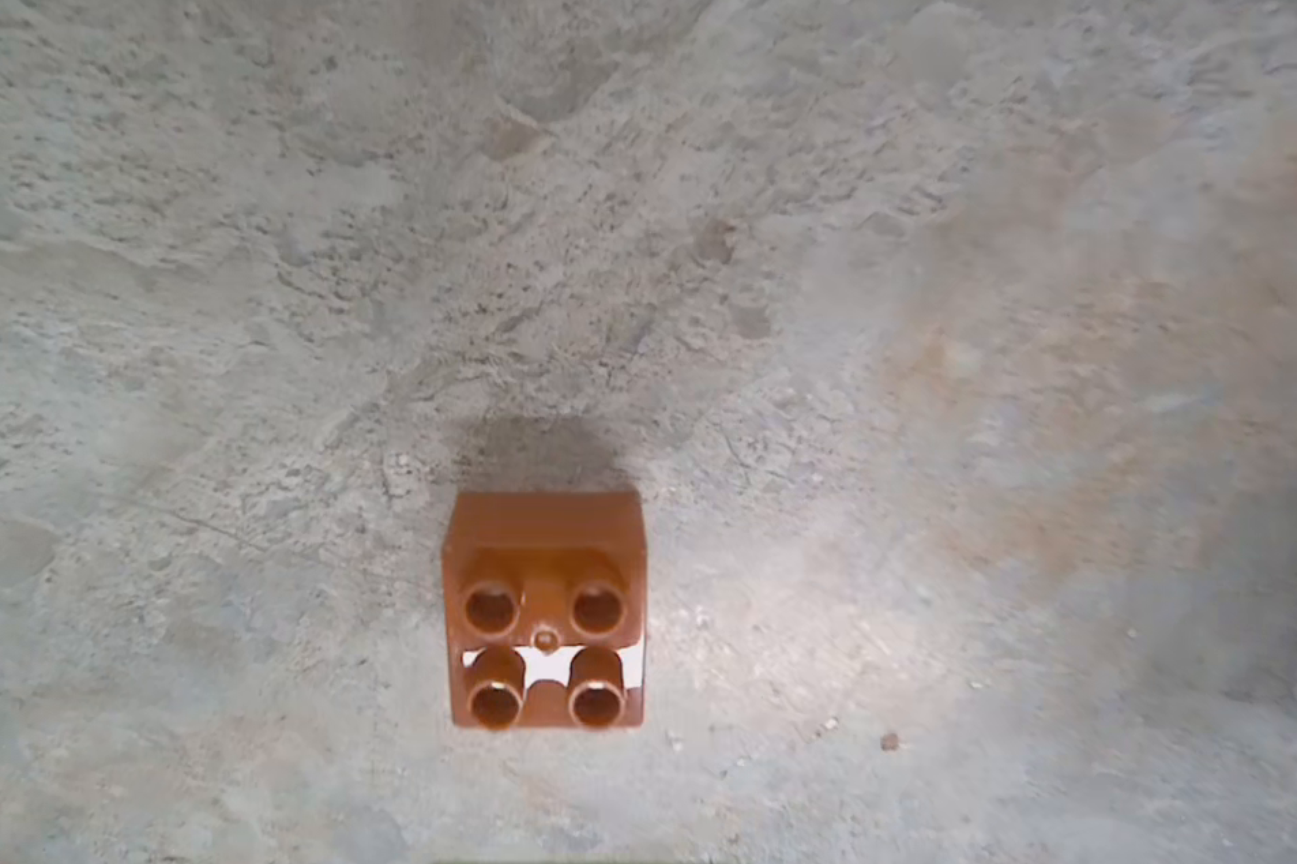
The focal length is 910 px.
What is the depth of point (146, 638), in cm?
16.1
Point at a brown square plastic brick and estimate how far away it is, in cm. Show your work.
Location: (542, 560)
Edges: (446, 611), (645, 611)
Size in pixels = 645 − 446 = 199 px
True size ≈ 3.0 cm
Distance = focal length × true size / size in pixels = 910 × 3.0 / 199 = 13.7 cm
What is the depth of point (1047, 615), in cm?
15.8
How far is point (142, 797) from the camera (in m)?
0.173
